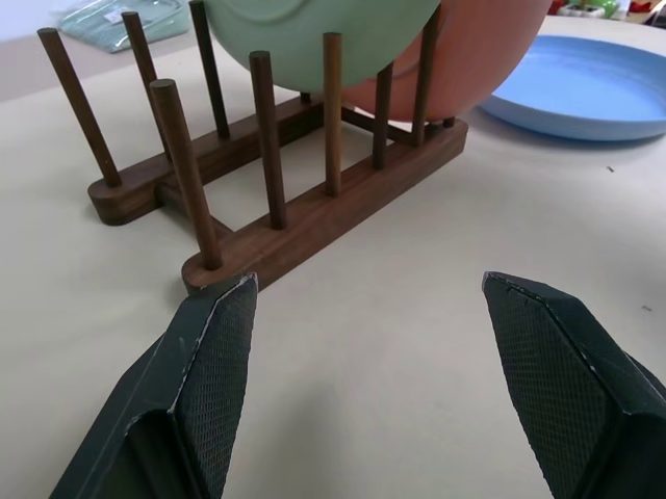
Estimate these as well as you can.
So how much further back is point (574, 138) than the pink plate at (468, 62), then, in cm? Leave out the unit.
8.0

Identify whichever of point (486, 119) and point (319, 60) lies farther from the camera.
point (486, 119)

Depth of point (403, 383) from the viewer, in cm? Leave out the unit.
15.1

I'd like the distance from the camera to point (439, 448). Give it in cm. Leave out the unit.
13.2

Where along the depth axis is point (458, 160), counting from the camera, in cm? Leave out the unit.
27.6

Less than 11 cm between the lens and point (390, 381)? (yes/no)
no

